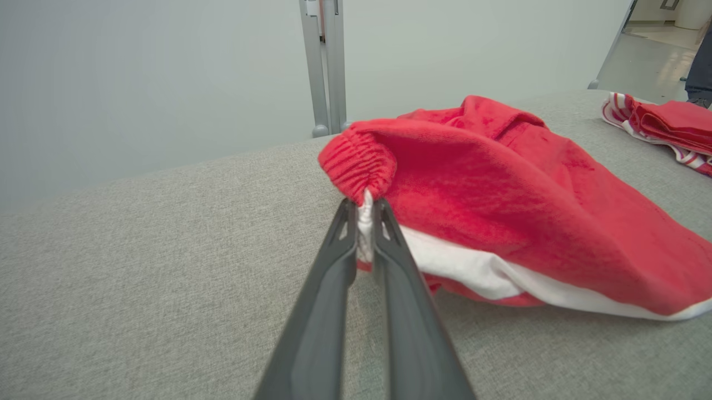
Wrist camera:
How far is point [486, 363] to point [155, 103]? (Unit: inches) 24.8 in.
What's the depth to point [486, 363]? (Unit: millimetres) 139 mm.
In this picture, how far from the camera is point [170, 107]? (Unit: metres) 0.515 m.
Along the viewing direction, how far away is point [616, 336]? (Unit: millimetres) 147 mm.
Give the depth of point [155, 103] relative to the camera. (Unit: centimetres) 50.1 cm.
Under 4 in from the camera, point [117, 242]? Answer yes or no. No.
